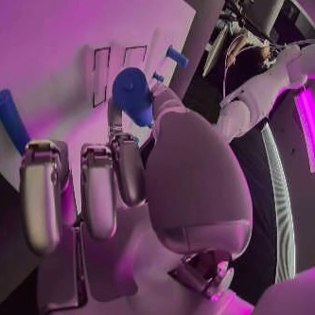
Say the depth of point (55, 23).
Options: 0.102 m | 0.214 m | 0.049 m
0.049 m
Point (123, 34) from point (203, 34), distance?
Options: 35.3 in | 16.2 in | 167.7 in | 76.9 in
16.2 in
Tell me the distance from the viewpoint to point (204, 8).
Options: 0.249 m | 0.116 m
0.249 m
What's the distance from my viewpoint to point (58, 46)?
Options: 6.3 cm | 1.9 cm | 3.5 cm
6.3 cm
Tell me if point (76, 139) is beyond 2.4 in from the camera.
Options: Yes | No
Yes
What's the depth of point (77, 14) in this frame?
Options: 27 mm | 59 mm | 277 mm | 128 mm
59 mm
